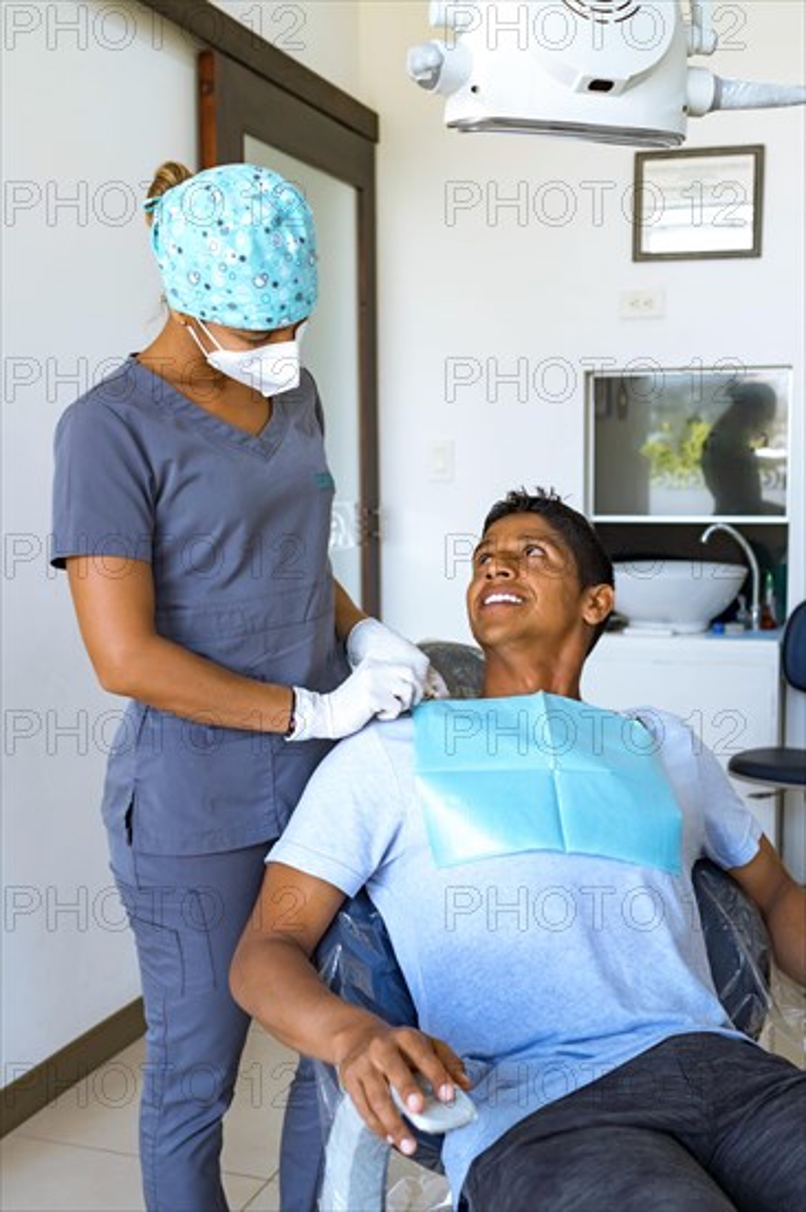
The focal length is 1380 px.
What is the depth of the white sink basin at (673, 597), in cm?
352.0
